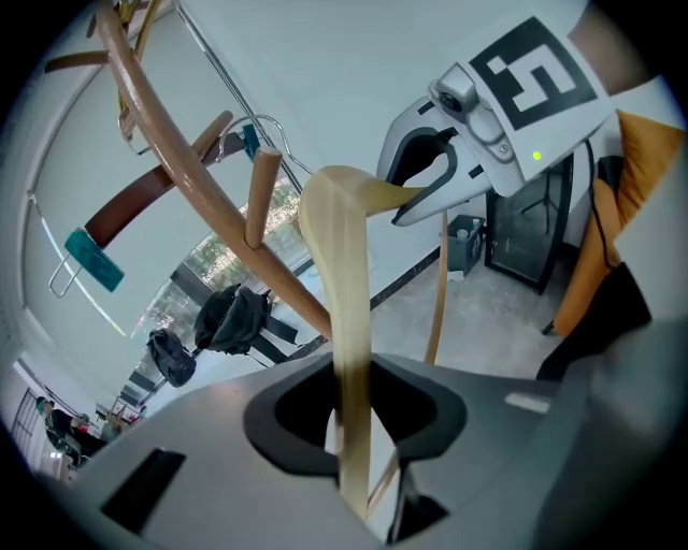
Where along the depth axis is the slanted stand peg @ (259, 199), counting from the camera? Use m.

0.105

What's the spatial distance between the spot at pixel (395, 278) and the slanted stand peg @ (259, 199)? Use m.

0.993

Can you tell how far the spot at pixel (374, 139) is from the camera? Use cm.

60.4

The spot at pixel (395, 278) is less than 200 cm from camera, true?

Yes.

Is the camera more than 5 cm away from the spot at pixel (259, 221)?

Yes.

